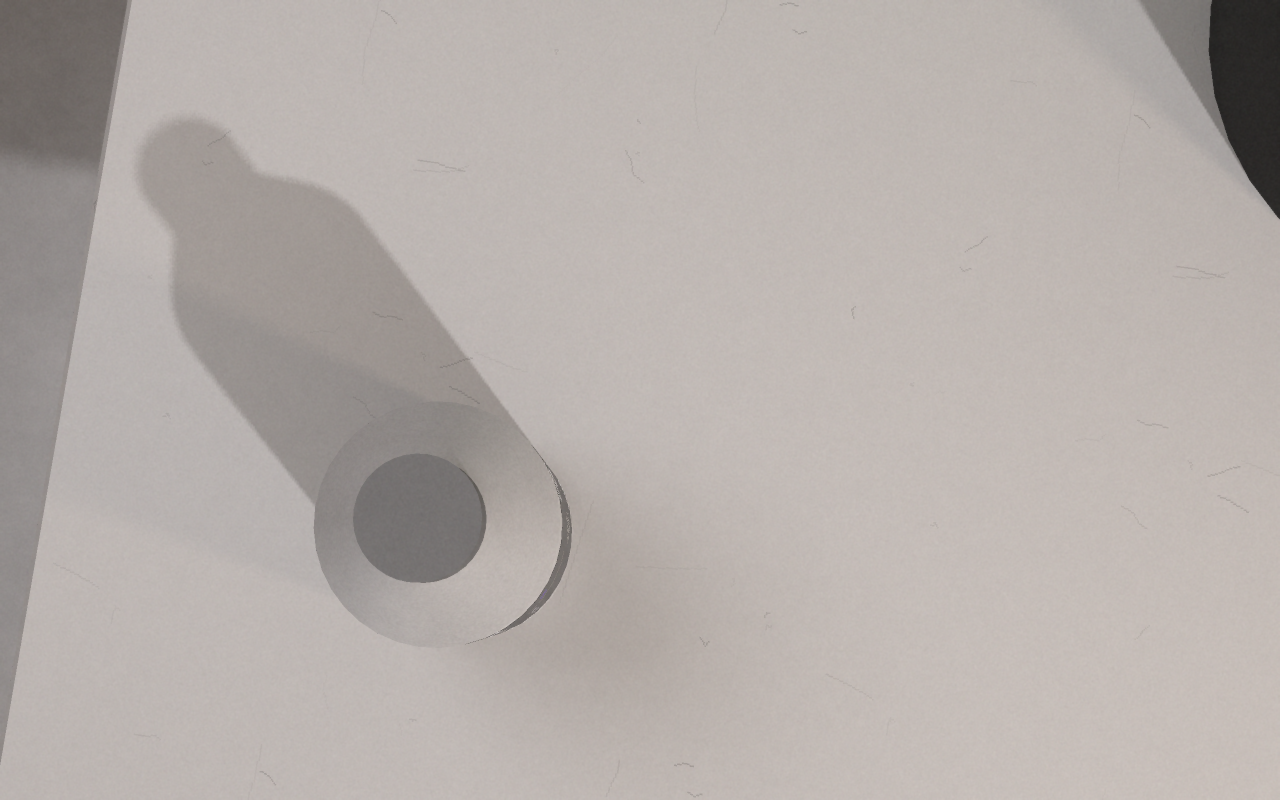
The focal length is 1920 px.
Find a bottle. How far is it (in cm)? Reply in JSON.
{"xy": [441, 526], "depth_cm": 44.6}
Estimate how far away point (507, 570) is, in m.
0.473
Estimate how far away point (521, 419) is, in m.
0.587
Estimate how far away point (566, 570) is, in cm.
58.2
